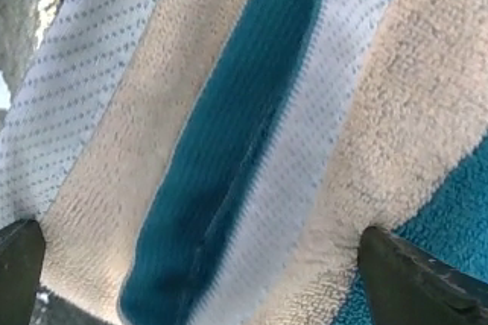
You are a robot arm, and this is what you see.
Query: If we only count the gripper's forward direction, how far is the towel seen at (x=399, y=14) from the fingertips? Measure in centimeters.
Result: 2.1 cm.
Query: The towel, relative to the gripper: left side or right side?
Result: Right.
